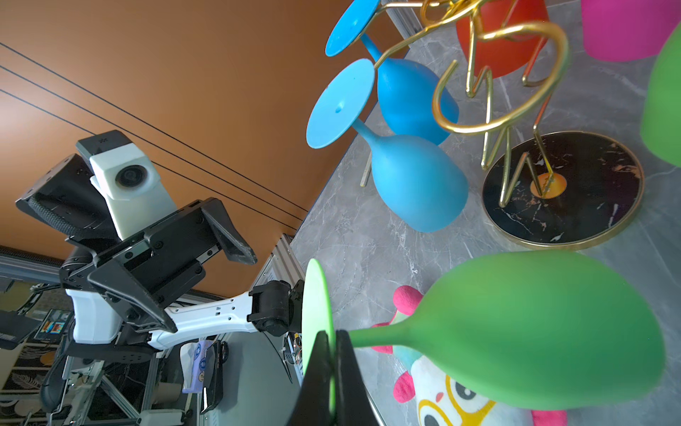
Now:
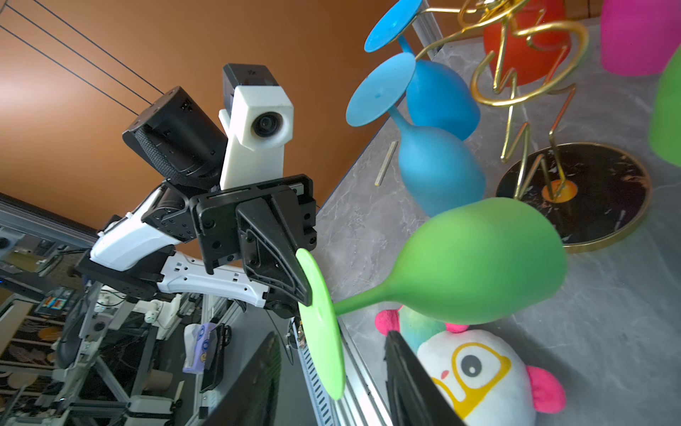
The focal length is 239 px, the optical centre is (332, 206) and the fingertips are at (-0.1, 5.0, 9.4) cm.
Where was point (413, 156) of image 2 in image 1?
[386, 172]
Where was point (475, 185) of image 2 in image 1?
[456, 193]
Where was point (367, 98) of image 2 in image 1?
[327, 113]
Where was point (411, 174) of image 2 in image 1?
[386, 191]
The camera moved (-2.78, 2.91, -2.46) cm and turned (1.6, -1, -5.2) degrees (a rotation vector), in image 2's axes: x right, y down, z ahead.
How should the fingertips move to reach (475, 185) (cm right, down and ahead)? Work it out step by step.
Match in image 1: (456, 193)
Lens distortion: small
Without the rotation = (456, 193) rotated by (-1.6, 1, 5.2) degrees = (462, 211)
Parallax in y = 211 - 185 = 26 px
Pixels from centre = 211 - 206 = 5 px
Depth = (focal length * move down - pixels from centre * move ahead) / parallax = (239 * 2.91 - 5 * (-2.46)) / 26 = (695.49 - (-12.3)) / 26 = 707.79 / 26 = 27.2 cm
Right of the camera: about 16.3 cm
Down from the camera: about -2.2 cm
From the fingertips = (right, down, depth) - fingertips = (16.3, -2.2, 27.2) - (-0.1, 5.0, 9.4) = (16.4, -7.2, 17.8) cm
Would the fingertips close on that exact spot? no
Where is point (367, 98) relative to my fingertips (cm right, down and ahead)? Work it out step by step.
Match in image 1: (327, 113)
Lens distortion: small
Without the rotation = (327, 113) rotated by (-1.6, 1, 5.2) degrees = (339, 121)
Parallax in x = 339 - 367 = -28 px
Pixels from centre = 339 - 332 = 7 px
Depth = (focal length * move right - pixels from centre * move ahead) / parallax = (239 * (-2.78) - 7 * (-2.46)) / (-28) = (-664.42 - (-17.22)) / (-28) = -647.2 / (-28) = 23.1 cm
Right of the camera: about 3.4 cm
Down from the camera: about -9.7 cm
From the fingertips = (right, down, depth) - fingertips = (3.4, -9.7, 23.1) - (-0.1, 5.0, 9.4) = (3.5, -14.7, 13.7) cm
Would the fingertips close on that exact spot? no
